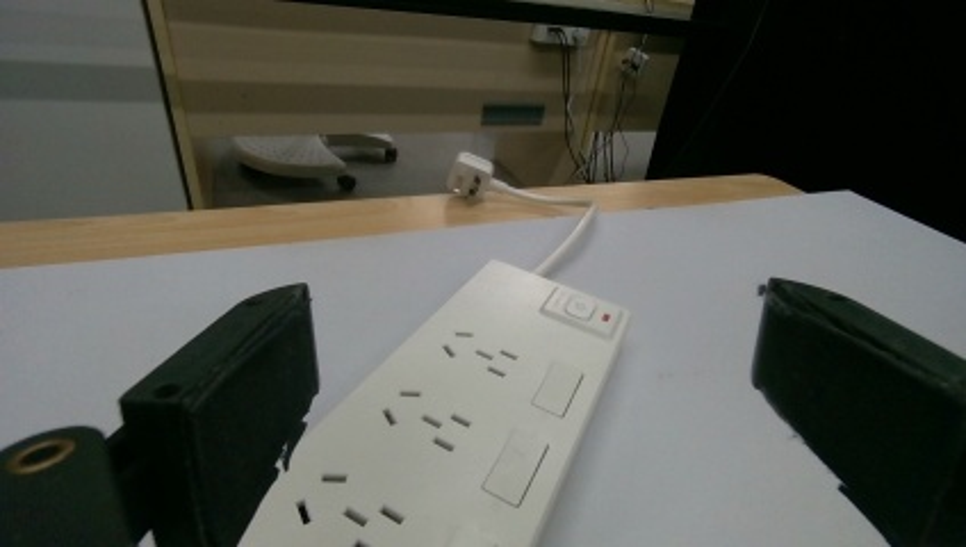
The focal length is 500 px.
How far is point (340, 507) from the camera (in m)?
0.15
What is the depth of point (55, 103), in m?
1.03
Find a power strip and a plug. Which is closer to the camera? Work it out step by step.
Power strip: pixel (431, 463), depth ≈ 17.1 cm
Plug: pixel (470, 174), depth ≈ 43.6 cm
Depths: 17.1 < 43.6
Closer: power strip
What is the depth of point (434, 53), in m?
1.29
